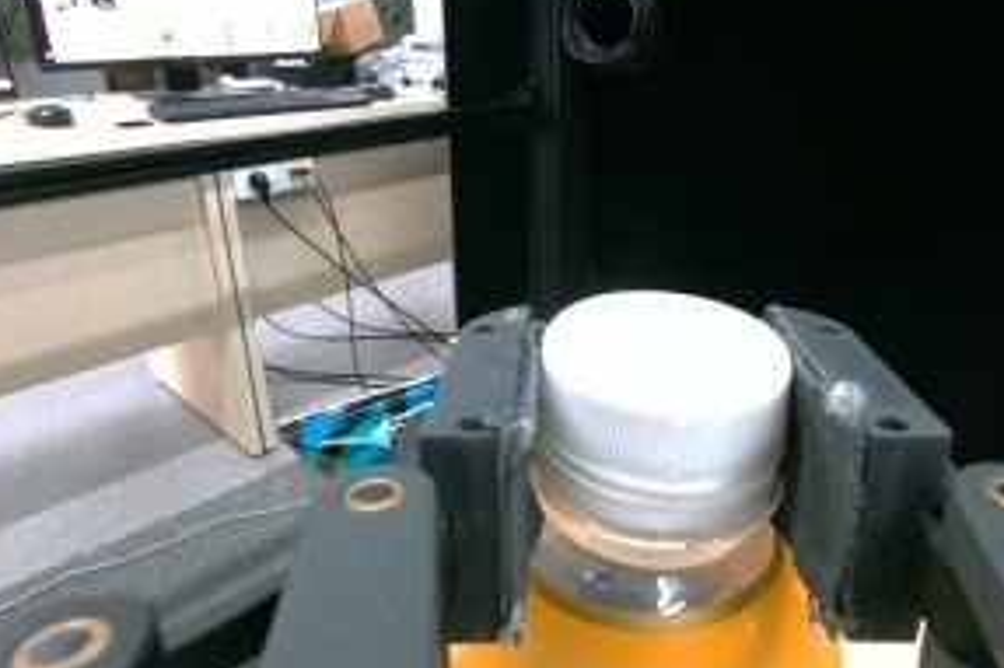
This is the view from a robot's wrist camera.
Q1. For a two-finger grasp, how wide is the white cap in centimeters? Format: JSON
A1. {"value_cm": 2.8}

